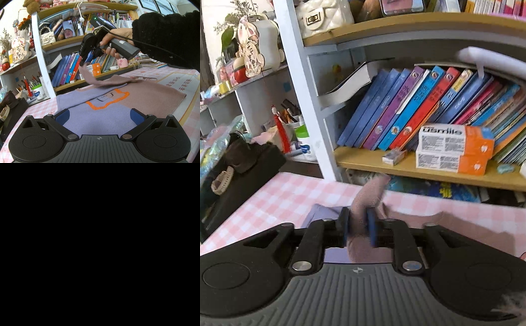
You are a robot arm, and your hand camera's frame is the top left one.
Need depth of the lilac sleeve seen at 87,96 from the camera. Report lengths in centimetres.
37.0cm.
Work out how far the sweater seen at 100,113 is from the camera's viewpoint. Report lengths in centimetres.
24.3cm.
When you look at this picture and think about how far things are from the camera, which would you say is nearer, the spot at pixel 91,105 or the spot at pixel 122,130?
The spot at pixel 122,130.
Distance between the lilac sleeve seen at 87,96 and the spot at pixel 135,70 please
Report lengths in centimetres.
46.8cm.
depth check: the spot at pixel 110,109 vs the spot at pixel 135,70, which is farther
The spot at pixel 135,70.
What's the depth to the spot at pixel 39,56? Report lengths in centimetres.
44.4cm.
